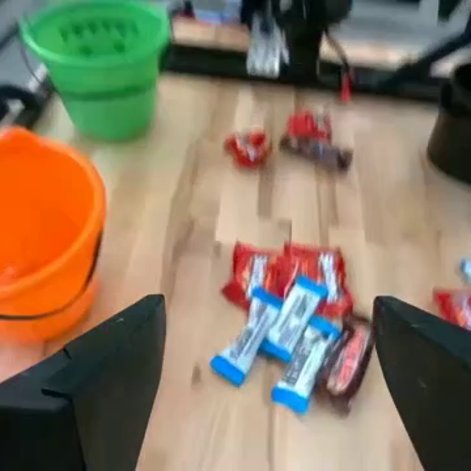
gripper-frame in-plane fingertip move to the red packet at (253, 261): Right 1 cm, down 12 cm.
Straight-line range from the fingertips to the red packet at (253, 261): 35 cm.
